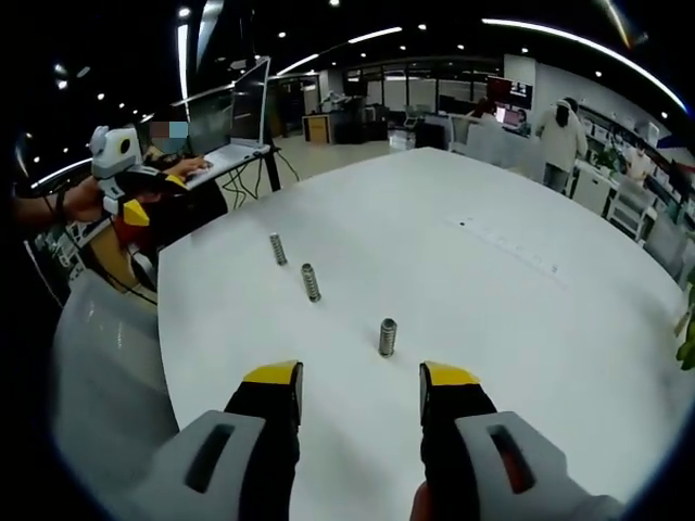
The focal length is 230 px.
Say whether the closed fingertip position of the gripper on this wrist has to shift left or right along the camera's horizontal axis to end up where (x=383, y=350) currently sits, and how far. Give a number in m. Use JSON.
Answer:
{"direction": "right", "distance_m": 0.025}

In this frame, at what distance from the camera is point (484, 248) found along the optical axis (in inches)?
14.65

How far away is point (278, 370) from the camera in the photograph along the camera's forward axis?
9.3 cm

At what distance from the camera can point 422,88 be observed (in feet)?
13.464

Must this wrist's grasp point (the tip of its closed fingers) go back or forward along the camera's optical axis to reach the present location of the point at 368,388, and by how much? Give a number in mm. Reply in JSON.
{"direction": "forward", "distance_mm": 86}

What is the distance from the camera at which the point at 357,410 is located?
0.193m

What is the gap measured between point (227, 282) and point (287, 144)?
5607mm

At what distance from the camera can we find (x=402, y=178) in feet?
2.105

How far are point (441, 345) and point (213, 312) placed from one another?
1.052 feet

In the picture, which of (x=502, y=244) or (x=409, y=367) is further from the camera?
(x=502, y=244)

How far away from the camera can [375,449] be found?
0.160 meters

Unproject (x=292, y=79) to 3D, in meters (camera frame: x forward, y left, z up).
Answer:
(4.243, 1.613, 4.705)

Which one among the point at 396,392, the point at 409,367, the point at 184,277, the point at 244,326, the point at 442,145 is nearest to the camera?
the point at 396,392

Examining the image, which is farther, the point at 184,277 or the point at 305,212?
the point at 305,212

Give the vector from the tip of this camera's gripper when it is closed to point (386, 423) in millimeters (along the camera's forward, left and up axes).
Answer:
(55, -24, -89)

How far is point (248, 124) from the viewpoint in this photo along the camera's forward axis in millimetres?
498

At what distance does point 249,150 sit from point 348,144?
15.032 feet

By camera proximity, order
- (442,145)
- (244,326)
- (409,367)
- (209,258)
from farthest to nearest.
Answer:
(442,145), (209,258), (244,326), (409,367)

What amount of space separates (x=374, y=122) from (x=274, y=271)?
16.948ft

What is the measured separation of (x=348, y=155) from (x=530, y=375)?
4061 mm

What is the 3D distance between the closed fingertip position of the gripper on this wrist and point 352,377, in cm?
11.2

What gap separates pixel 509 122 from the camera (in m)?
2.025

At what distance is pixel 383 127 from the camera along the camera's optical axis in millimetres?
4483

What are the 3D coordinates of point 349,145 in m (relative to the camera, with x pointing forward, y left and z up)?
(4.400, 0.154, 2.529)

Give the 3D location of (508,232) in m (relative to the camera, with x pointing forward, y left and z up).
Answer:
(0.407, -0.322, 0.069)

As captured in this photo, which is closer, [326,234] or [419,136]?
[326,234]

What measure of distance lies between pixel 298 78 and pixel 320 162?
325.2cm
